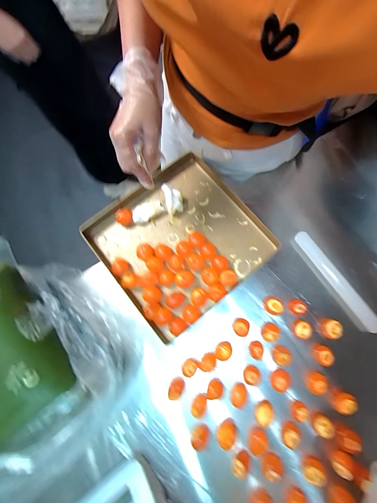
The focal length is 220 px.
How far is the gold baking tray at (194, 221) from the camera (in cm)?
43.7
